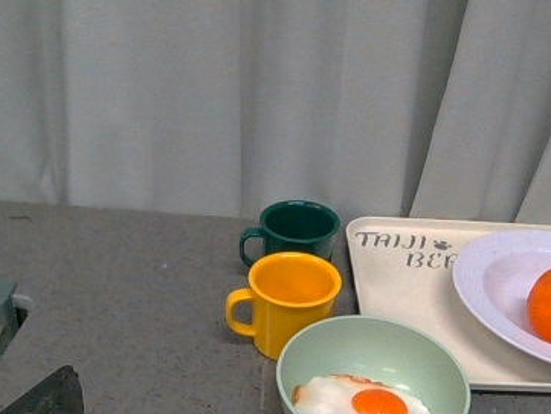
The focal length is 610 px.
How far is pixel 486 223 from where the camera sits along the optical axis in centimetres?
72.7

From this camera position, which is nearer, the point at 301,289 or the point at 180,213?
the point at 301,289

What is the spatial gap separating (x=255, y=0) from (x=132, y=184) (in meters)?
0.250

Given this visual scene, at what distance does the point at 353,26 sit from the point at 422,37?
0.071 m

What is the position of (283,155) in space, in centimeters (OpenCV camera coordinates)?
(0.9, -5.8, 71.1)

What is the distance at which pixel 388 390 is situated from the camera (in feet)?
1.500

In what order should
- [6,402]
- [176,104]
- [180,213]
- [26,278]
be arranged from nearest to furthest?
1. [6,402]
2. [26,278]
3. [176,104]
4. [180,213]

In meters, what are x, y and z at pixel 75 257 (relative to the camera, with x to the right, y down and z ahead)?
(-0.212, 0.054, 0.644)

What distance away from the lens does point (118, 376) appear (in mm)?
486

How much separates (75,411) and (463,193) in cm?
66.7

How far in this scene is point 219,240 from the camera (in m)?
0.691

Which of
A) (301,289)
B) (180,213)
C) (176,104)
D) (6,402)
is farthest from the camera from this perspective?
(180,213)

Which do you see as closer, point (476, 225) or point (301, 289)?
point (301, 289)

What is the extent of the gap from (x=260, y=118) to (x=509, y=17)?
0.890 ft

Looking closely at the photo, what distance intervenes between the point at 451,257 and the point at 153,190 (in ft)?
1.159

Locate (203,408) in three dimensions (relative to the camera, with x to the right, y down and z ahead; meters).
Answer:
(-0.056, 0.156, 0.458)

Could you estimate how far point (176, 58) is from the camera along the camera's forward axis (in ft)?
2.156

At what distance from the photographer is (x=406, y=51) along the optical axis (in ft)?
2.107

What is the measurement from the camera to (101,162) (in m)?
0.719

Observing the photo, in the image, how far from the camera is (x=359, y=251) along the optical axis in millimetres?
681

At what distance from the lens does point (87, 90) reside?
2.228ft

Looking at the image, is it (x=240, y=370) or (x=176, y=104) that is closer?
(x=240, y=370)

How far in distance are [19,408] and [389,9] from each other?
605mm
